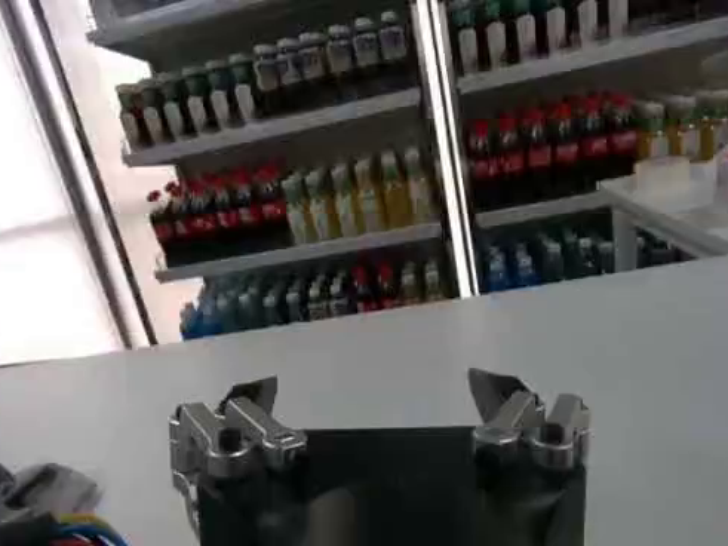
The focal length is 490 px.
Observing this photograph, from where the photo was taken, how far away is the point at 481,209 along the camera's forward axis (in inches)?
51.93

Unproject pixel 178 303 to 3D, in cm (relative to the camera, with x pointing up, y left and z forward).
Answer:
(-14.0, 85.0, 224.3)

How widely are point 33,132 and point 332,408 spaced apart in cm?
232.1

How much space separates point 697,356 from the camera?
16.24 inches

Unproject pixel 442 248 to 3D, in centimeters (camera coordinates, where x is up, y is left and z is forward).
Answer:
(7.5, -24.3, 152.5)

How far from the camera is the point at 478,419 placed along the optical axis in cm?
39.6

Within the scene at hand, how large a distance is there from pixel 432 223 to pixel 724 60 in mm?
1023

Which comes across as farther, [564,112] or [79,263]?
[79,263]

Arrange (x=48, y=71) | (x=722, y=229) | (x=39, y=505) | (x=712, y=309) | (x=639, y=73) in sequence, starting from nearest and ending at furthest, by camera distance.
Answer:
(x=39, y=505), (x=712, y=309), (x=722, y=229), (x=639, y=73), (x=48, y=71)

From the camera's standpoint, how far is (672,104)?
4.023 feet

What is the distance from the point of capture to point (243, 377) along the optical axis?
556 millimetres

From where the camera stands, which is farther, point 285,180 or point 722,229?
point 285,180

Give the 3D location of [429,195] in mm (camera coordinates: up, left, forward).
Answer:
(213, -179, 1357)

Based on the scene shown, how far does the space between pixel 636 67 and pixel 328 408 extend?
5.027 feet

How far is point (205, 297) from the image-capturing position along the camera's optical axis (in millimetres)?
1732

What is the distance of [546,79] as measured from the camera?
4.858 feet

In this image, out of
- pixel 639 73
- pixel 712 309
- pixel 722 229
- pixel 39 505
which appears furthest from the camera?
pixel 639 73

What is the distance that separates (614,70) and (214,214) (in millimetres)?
1282

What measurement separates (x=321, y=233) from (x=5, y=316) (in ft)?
6.628

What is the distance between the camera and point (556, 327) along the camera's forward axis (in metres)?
0.516

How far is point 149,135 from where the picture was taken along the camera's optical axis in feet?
4.821

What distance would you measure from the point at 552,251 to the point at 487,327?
88.0 centimetres

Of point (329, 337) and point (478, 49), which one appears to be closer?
point (329, 337)
